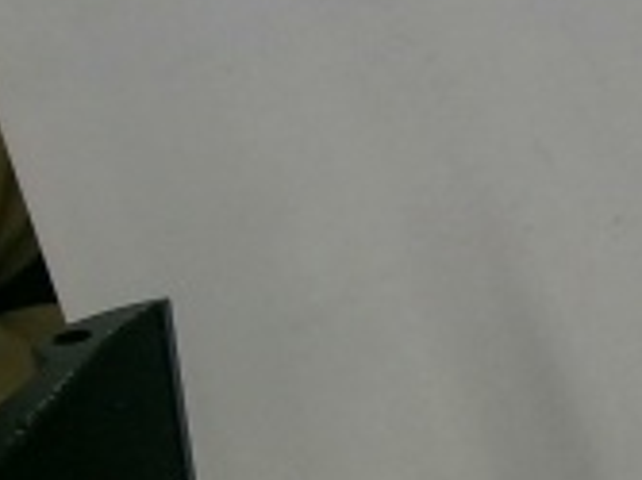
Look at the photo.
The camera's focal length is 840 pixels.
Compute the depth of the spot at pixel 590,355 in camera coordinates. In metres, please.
0.239 metres

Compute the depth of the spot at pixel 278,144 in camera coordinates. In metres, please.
0.280 metres

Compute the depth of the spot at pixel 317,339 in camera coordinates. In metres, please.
0.260 metres

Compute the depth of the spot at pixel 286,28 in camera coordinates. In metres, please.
0.290 metres

